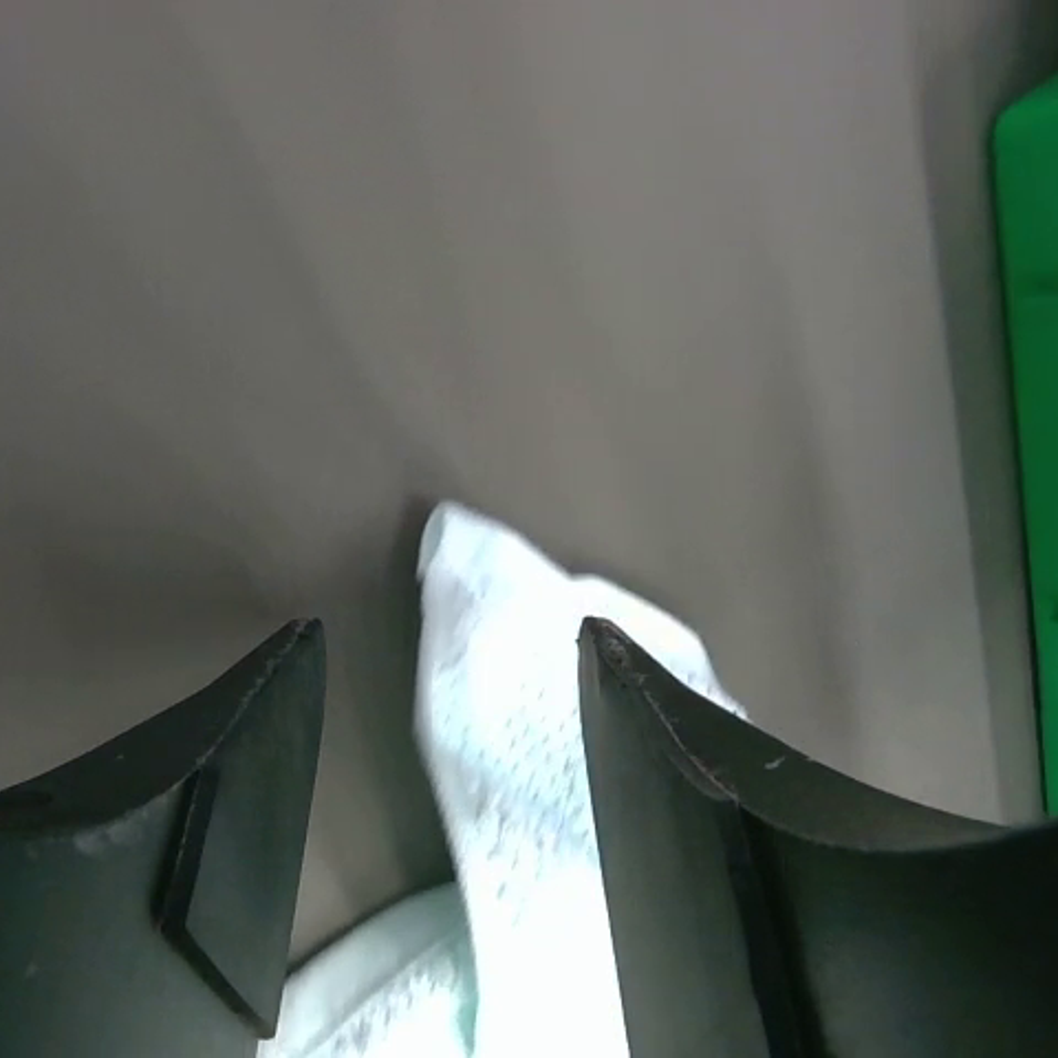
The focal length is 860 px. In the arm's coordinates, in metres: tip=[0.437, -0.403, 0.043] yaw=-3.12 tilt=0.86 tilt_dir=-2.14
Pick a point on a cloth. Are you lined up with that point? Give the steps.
Cloth: pixel (503, 611)
Going straight down, the gripper lands at: (417, 626)
Error right in the image ≈ 0.017 m
Error up in the image ≈ 0.002 m
Image right, in the arm's axes = (cos(yaw), sin(yaw)) = (cos(-3.12), sin(-3.12)) = (-1.000, -0.022)
Image up, in the arm's axes = (-sin(yaw), cos(yaw)) = (0.022, -1.000)
Move = error right × image right + error up × image up = 0.017 × (-1.000, -0.022) + 0.002 × (0.022, -1.000) = (-0.017, -0.002) m
New position = tip + move = (0.437, -0.403) + (-0.017, -0.002) = (0.420, -0.405) m
Distance to move = √((-0.017)² + (-0.002)²) = 0.017 m
Lined up (within 0.02 m)? 0.017 < 0.02, so yes
